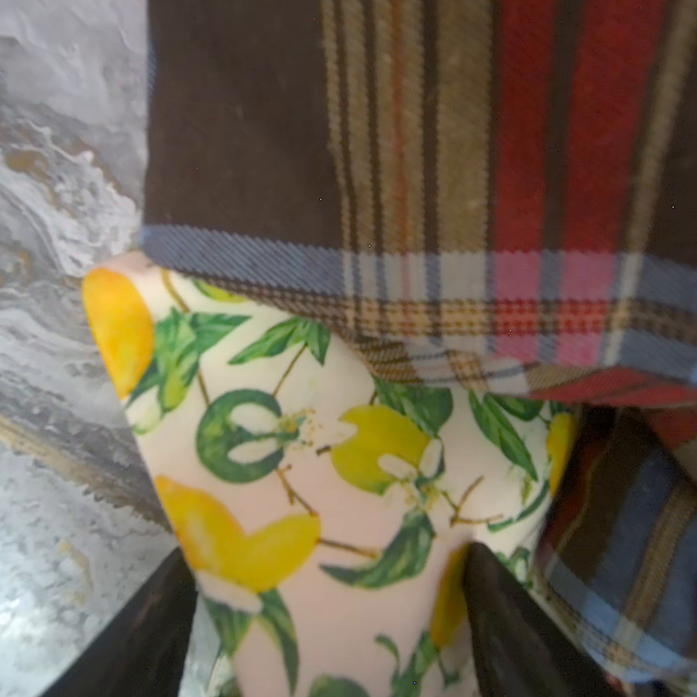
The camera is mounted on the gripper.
Input: Closer to the jaws, the cloth located at column 340, row 452 or is it the plaid shirt located at column 526, row 172? Tell me briefly.
Output: That would be the cloth.
